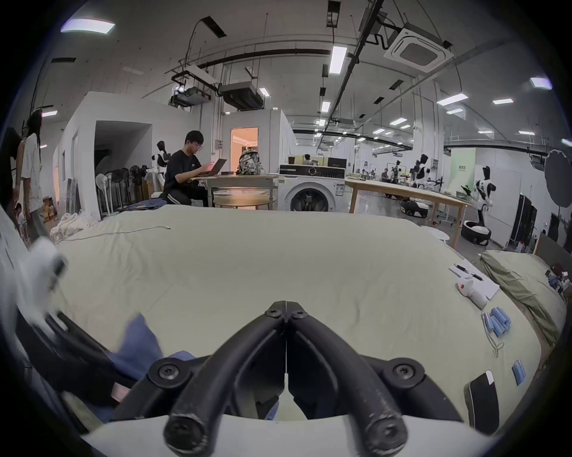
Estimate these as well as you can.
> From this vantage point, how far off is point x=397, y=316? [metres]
0.273 m
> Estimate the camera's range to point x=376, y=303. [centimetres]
31.8 cm
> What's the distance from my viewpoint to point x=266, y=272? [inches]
16.9 in
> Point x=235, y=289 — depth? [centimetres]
35.8 cm
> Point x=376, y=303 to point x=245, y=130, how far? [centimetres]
730.7 cm
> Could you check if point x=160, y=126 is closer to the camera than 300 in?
yes
